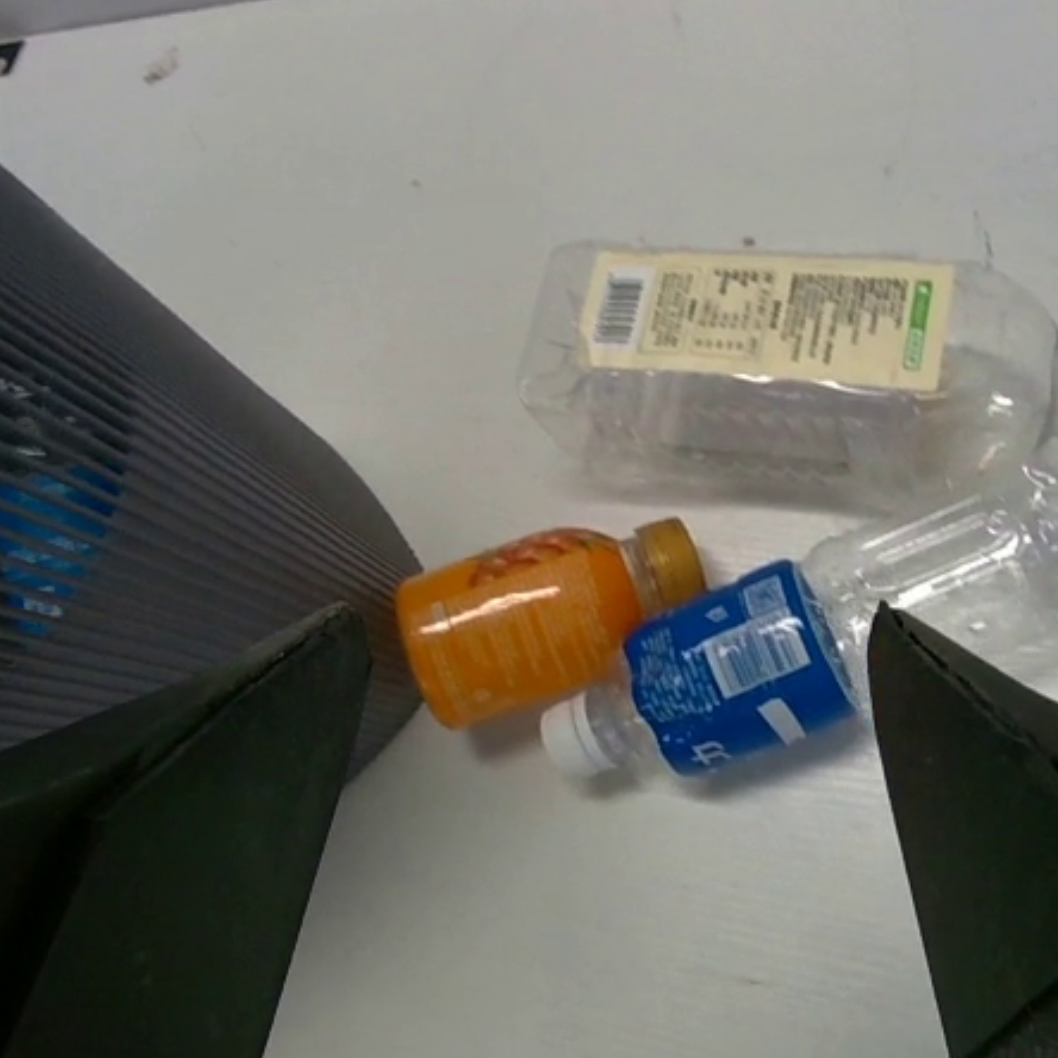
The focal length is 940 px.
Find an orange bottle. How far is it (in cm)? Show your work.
Position in the image: (508, 630)
Edges: (410, 663), (700, 562)
Size in the image = sqrt((700 - 410)**2 + (663 - 562)**2) = 307 px
True size ~ 11.7 cm
Distance from the camera = focal length * true size / size in the image = 940 * 11.7 / 307 = 35.8 cm
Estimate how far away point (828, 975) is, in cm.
33.6
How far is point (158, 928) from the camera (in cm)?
8.8
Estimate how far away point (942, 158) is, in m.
0.440
